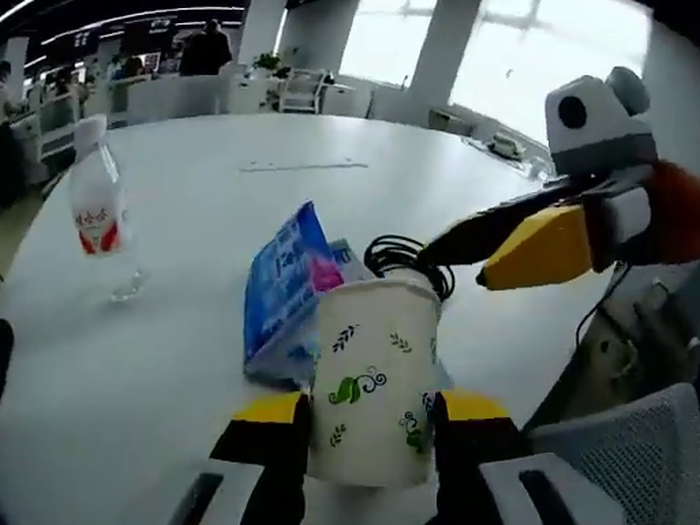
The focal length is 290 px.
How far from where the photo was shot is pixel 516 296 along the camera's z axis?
0.35 m

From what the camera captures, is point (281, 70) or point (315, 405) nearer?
point (315, 405)

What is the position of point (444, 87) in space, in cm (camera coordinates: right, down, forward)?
(93.8, -182.4, 247.5)

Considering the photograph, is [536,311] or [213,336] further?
[536,311]

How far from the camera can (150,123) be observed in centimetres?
75.0

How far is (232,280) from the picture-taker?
27.9 cm

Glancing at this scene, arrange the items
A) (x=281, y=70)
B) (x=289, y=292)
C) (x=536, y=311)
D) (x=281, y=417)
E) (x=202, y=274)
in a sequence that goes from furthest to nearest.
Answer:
1. (x=281, y=70)
2. (x=536, y=311)
3. (x=202, y=274)
4. (x=289, y=292)
5. (x=281, y=417)

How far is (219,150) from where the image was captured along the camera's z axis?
0.57 m

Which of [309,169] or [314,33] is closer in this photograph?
[309,169]

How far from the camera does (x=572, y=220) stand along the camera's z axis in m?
0.08

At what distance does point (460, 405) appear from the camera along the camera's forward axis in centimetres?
8.7

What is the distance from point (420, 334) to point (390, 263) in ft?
0.80

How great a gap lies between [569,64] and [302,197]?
2566 mm

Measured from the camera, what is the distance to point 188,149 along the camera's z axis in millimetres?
559

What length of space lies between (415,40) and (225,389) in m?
3.74

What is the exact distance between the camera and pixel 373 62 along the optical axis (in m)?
3.21

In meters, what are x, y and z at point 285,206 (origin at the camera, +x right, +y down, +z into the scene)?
(-0.096, -0.083, 0.416)

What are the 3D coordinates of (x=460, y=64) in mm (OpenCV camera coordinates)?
(1061, -2002, 2234)

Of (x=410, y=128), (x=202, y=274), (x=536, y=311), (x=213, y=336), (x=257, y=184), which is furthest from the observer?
(x=410, y=128)

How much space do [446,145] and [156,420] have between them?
1.31m

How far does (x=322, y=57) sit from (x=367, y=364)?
530.7 centimetres

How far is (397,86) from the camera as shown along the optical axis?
299.0cm

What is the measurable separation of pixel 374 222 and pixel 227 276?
233 mm
